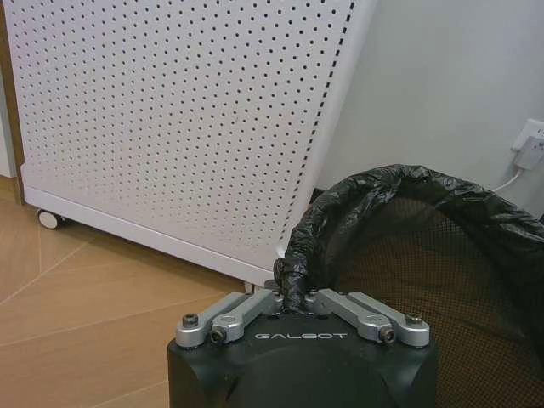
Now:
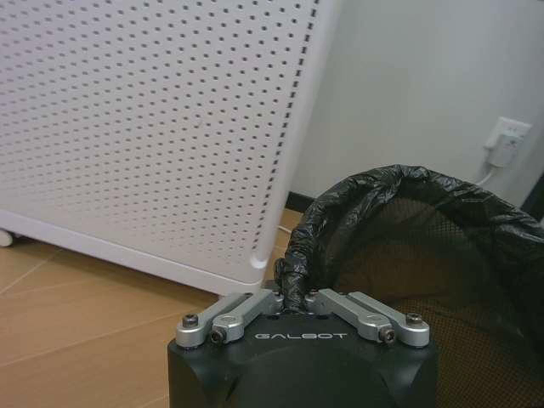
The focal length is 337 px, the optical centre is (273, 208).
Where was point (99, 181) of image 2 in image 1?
[139, 170]
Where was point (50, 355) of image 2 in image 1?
[93, 327]
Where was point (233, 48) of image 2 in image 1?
[270, 50]
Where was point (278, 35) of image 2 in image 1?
[313, 38]
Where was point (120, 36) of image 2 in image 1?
[166, 37]
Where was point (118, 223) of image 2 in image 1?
[155, 210]
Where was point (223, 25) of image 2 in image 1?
[262, 28]
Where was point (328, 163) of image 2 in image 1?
[352, 160]
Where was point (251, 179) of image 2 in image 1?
[281, 173]
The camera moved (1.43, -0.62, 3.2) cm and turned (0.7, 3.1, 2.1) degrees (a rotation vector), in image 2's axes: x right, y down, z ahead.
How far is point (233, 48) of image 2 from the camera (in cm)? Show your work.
In image 1: (270, 50)
Lens distortion: small
Without the rotation = (270, 50) rotated by (-0.7, -3.1, -2.1) degrees = (246, 55)
Parallax in x = 246 - 233 = 13 px
Pixels from centre = 246 - 273 = -27 px
Depth = (focal length · move right - pixels from centre · move ahead) / parallax = (337 · 1.43 - (-27) · 3.2) / 13 = (481.91 - (-86.4)) / 13 = 568.31 / 13 = 43.7 cm
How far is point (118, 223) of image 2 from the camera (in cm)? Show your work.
In image 1: (155, 210)
Lens distortion: small
Without the rotation = (155, 210) rotated by (-0.7, -3.1, -2.1) degrees = (134, 219)
Parallax in x = 134 - 118 = 16 px
Pixels from centre = 134 - 273 = -139 px
Depth = (focal length · move right - pixels from centre · move ahead) / parallax = (337 · 1.43 - (-139) · 3.2) / 16 = (481.91 - (-444.8)) / 16 = 926.71 / 16 = 57.9 cm
